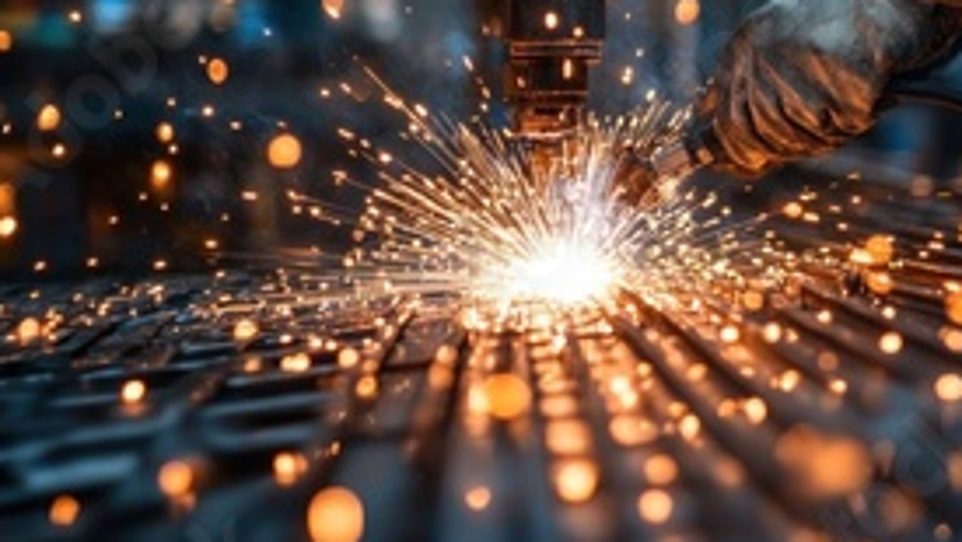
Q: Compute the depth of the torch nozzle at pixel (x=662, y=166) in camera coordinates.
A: 1.347 metres
